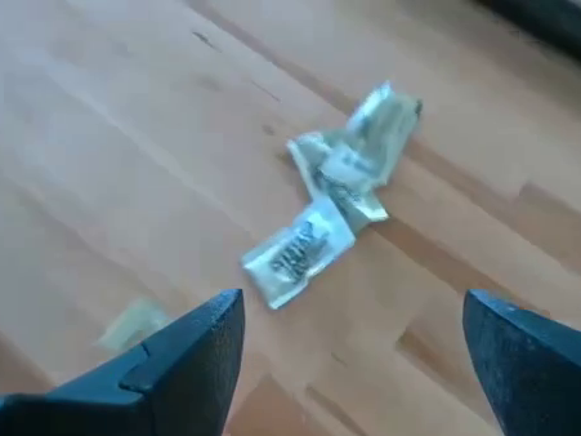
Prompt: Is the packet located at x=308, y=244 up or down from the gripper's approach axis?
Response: Down.

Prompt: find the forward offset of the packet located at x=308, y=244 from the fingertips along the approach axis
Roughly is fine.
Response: 12 cm.

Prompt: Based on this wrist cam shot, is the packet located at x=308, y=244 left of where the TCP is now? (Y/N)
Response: Y.

